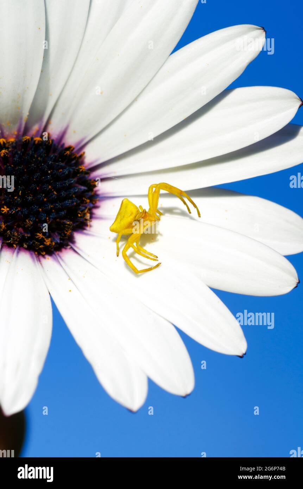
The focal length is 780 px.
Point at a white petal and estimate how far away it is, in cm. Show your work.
Location: (216, 256)
Opposite edges: (95, 219), (296, 281)
Size in the image = √((296 - 95)² + (281 - 219)²) = 210 px
Actual size ≈ 2.5 cm
Distance = focal length × actual size / size in the image = 780 × 2.5 / 210 = 9.3 cm
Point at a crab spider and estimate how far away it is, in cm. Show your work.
Location: (146, 218)
Opposite edges: (118, 255), (169, 185)
Size in the image = √((169 - 118)² + (255 - 185)²) = 87 px
Actual size ≈ 1.0 cm
Distance = focal length × actual size / size in the image = 780 × 1.0 / 87 = 9.0 cm
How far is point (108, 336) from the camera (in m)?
0.085
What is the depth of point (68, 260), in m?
0.095
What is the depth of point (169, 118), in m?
0.094
